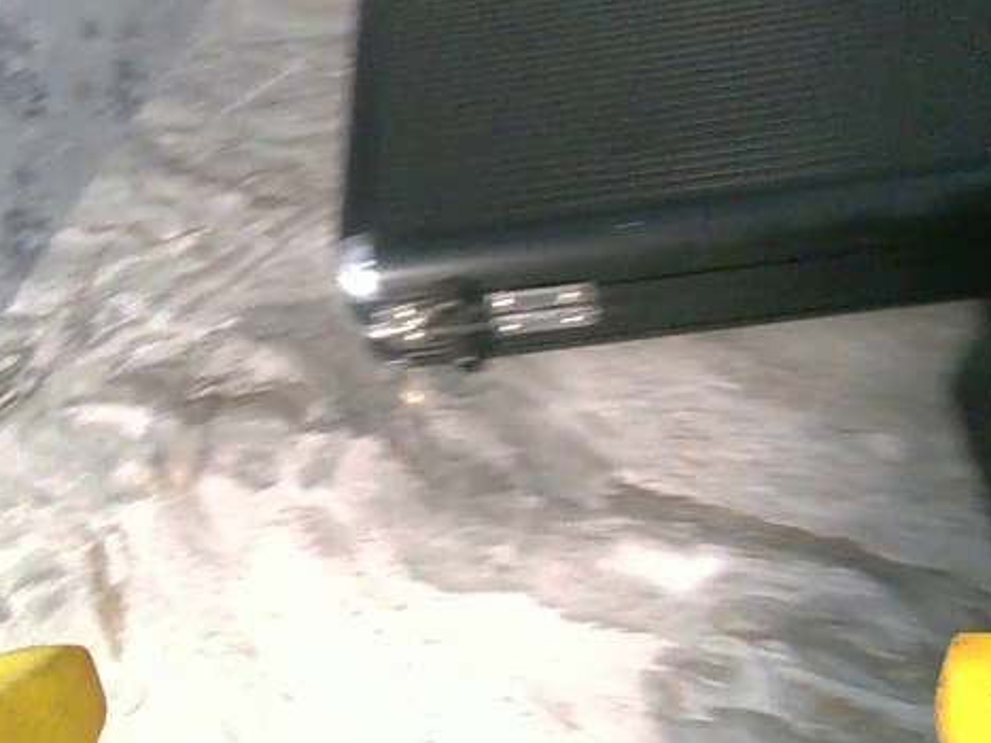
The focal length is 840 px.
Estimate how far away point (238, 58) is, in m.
0.43
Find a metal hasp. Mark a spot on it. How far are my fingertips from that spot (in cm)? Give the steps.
Where the fingertips would meet: pixel (514, 688), depth ≈ 9.3 cm
Metal hasp: pixel (453, 325), depth ≈ 27.7 cm
Ahead = object depth - fingertip depth = 27.7 - 9.3 = 18.4 cm
Right of the fingertips ≈ -1.8 cm
Down from the fingertips ≈ -5.1 cm
Total distance = sqrt(ahead^2 + right^2 + down^2) = sqrt(18.4^2 + (-1.8)^2 + (-5.1)^2) = 19.2 cm
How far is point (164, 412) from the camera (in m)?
0.32
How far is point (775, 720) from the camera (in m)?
0.23
